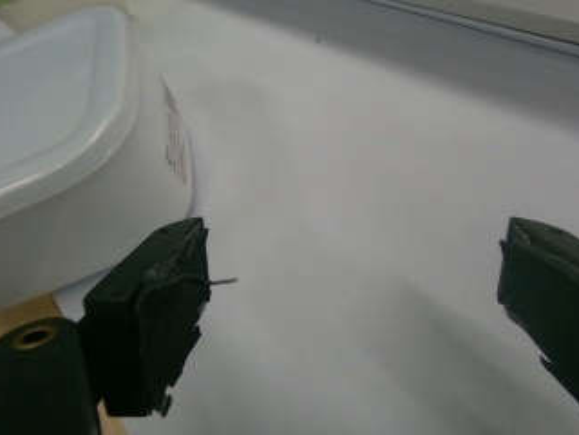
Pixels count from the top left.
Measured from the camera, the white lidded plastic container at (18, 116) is 6.1 inches away.
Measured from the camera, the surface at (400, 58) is 8.2 inches away.
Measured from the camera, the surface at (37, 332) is 2.6 inches away.
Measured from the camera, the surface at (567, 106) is 6.3 inches away.
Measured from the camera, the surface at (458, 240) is 5.7 inches away.
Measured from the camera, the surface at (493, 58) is 7.4 inches away.
